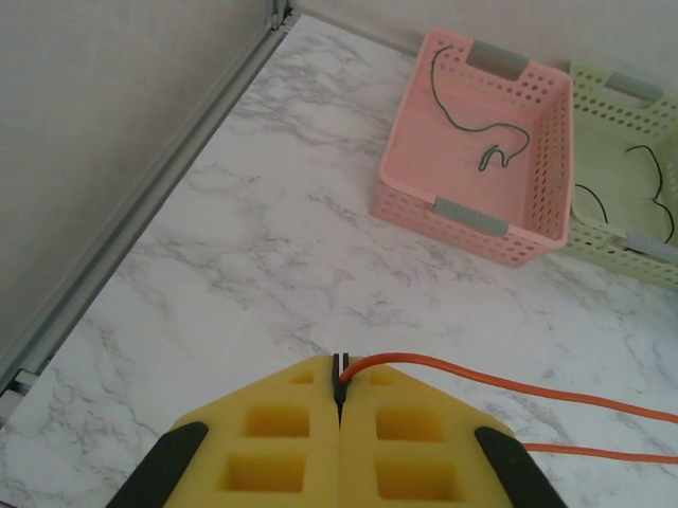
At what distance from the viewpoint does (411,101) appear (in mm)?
588

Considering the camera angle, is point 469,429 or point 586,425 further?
point 586,425

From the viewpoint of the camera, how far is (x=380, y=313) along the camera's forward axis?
44.3 cm

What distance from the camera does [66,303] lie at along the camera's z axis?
0.40 m

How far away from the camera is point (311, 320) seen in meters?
0.43

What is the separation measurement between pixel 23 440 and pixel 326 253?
31.8cm

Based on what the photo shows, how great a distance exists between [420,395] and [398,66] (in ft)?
2.14

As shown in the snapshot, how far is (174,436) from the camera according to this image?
0.06 m

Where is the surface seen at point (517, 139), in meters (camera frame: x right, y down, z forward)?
(0.262, -0.165, 0.596)

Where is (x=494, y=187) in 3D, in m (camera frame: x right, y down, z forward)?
(0.209, -0.087, 0.549)

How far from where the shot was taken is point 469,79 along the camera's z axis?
23.49 inches

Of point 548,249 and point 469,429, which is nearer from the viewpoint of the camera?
point 469,429

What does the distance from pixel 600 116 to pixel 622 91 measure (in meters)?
0.04

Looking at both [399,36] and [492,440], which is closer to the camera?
[492,440]

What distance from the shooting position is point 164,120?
0.50m

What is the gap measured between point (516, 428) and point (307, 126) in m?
0.43

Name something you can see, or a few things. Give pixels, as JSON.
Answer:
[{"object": "red-orange cable", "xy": [476, 376]}]

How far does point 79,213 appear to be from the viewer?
420 millimetres
